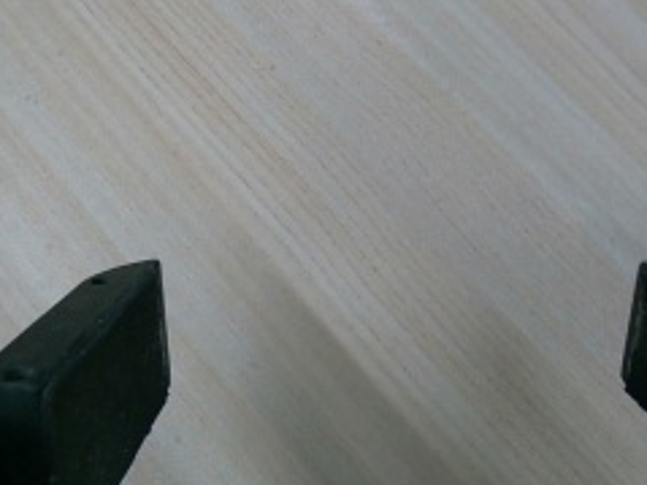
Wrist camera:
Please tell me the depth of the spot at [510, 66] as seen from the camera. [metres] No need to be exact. 0.14 metres
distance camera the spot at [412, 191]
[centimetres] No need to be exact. 13 centimetres
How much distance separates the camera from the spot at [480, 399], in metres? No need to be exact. 0.12 metres
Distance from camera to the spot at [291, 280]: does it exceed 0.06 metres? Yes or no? yes
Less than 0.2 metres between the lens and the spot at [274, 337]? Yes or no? yes
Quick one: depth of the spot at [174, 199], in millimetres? 139 millimetres
